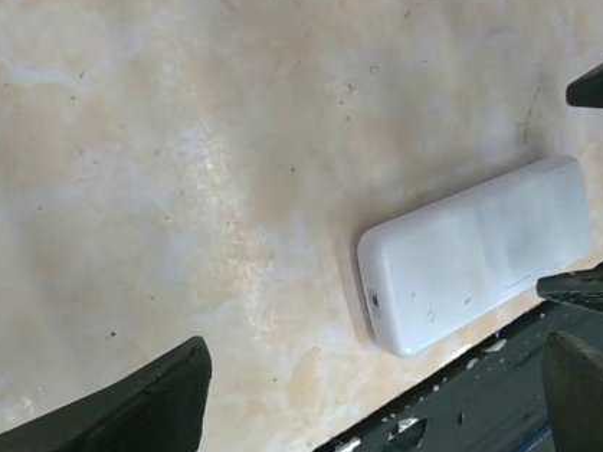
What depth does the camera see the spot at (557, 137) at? About 12.0 in
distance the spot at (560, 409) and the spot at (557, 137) About 8.3 in
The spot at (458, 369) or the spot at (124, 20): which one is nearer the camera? The spot at (124, 20)
